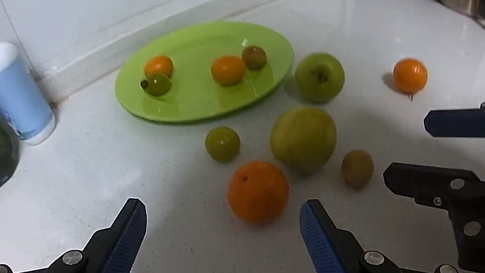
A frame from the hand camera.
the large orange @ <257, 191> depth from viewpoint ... 16.8 cm
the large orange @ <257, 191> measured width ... 4.1 cm
